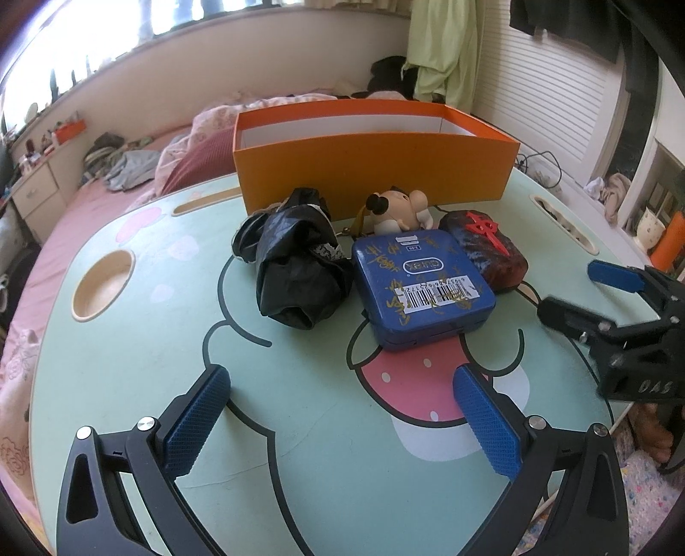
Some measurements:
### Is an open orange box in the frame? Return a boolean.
True

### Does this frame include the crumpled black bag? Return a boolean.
True

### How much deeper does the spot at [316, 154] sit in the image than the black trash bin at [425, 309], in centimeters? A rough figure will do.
Not visible.

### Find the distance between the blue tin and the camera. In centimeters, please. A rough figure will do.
12 cm.

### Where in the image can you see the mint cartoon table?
[299, 449]

